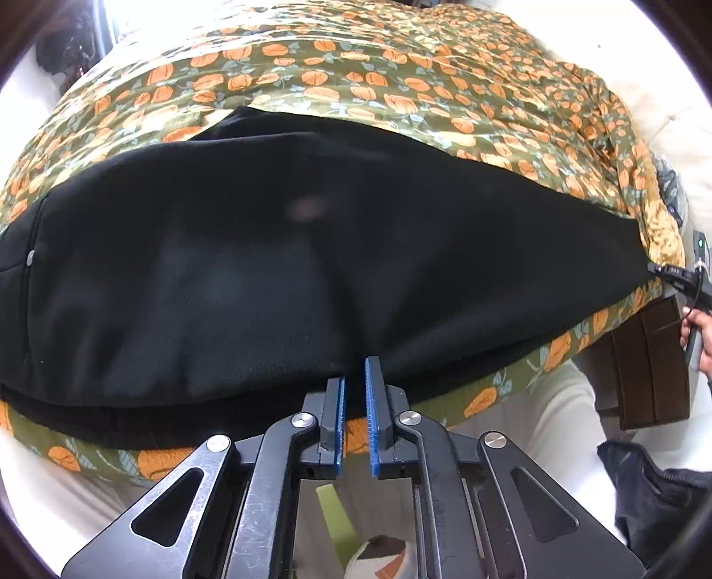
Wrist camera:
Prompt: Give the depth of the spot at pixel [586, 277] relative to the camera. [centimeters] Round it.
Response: Approximately 21 cm.

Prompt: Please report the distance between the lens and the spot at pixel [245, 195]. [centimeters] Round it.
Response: About 15 cm from the camera.

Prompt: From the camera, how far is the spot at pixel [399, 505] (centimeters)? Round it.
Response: 53 cm or so.

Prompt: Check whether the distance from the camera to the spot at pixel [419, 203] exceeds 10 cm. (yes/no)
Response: Yes.

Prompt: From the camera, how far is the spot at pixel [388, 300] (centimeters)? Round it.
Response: Approximately 14 cm.

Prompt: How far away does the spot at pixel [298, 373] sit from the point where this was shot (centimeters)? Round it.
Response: Estimated at 11 cm.

